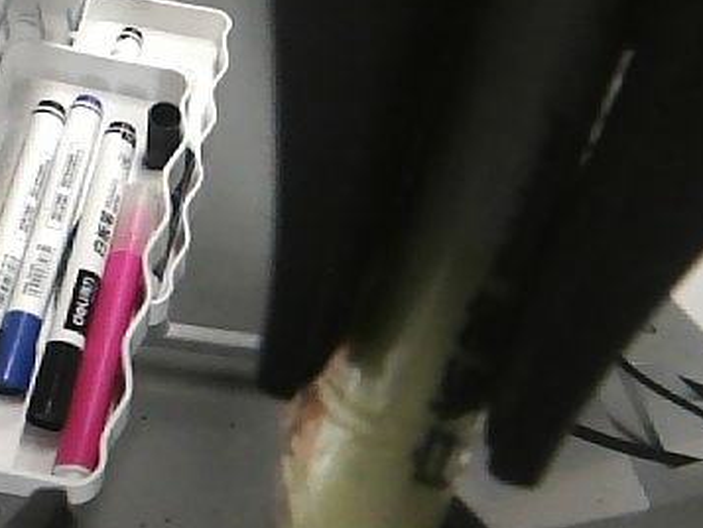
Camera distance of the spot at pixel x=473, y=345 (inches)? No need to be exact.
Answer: Approximately 4 inches.
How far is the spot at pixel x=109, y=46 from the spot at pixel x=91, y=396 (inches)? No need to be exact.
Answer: Roughly 12 inches.
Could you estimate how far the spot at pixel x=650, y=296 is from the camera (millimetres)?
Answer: It's 83 millimetres away.
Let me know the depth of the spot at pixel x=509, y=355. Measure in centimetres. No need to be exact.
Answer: The depth is 9 centimetres.
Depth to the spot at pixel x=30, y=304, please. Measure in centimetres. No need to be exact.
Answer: The spot at pixel x=30, y=304 sits about 38 centimetres away.
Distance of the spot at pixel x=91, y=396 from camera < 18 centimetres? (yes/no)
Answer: no
